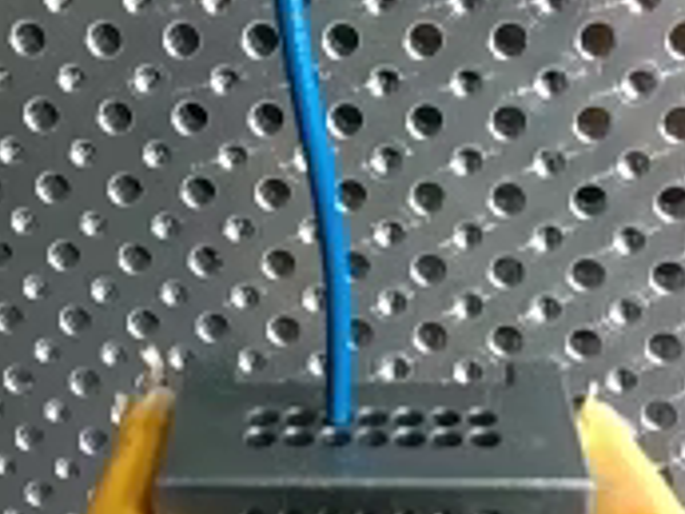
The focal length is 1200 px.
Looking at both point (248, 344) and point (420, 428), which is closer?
point (420, 428)

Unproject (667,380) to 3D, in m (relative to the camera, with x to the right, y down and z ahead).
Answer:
(0.084, 0.032, 0.310)

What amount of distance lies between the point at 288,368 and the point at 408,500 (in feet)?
0.695

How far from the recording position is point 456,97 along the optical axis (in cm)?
29.0

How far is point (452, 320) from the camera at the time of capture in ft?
1.033

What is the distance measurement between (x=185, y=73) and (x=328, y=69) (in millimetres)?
37

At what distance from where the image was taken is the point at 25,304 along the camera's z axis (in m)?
0.337

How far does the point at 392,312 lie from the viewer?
31.8cm

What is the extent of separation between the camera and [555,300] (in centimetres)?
30.8

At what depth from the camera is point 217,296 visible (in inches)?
12.79

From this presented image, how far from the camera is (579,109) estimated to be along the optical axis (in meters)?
0.285

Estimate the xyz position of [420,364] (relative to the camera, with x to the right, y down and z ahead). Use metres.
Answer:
(0.021, 0.029, 0.322)

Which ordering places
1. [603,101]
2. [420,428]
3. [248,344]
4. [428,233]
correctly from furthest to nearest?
1. [248,344]
2. [428,233]
3. [603,101]
4. [420,428]

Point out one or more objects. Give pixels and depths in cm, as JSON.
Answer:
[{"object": "connector", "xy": [376, 448], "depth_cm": 12.5}]

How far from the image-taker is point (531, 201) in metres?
0.297

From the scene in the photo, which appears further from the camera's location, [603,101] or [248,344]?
[248,344]
